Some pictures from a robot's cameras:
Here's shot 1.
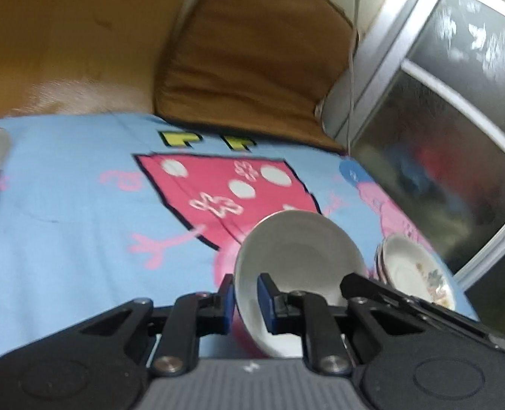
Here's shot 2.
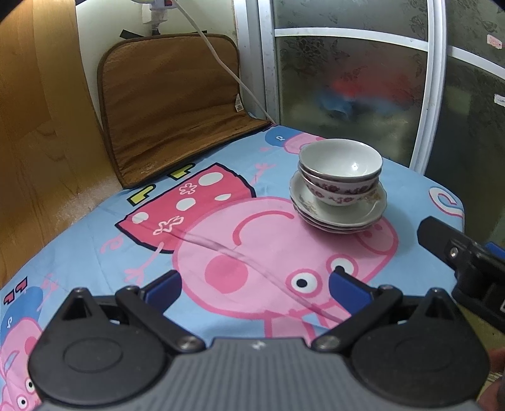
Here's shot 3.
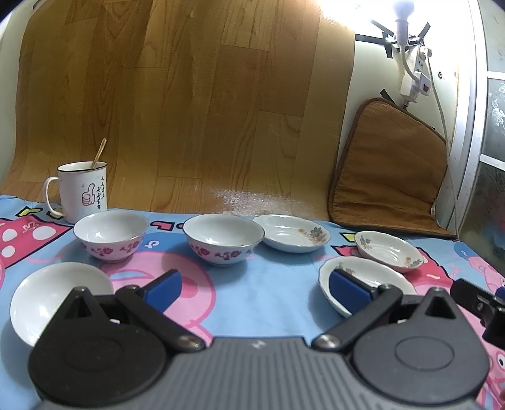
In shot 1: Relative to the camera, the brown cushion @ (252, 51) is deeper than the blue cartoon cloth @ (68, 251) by 0.254 meters.
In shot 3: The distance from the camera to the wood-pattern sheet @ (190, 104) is 0.381 meters.
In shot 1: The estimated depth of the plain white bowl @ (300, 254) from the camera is 0.183 meters.
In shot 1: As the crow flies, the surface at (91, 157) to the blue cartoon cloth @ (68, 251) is 0.114 meters.
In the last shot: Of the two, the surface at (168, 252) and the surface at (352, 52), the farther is the surface at (352, 52).
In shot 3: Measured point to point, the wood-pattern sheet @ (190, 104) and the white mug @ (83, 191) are 0.239 meters apart.
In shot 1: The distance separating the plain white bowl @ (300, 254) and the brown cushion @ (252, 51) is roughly 0.361 meters.
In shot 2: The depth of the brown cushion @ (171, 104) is 0.448 meters.
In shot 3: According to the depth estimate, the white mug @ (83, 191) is 0.273 meters from the camera.
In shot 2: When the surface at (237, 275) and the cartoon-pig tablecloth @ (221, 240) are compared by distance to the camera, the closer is the surface at (237, 275).
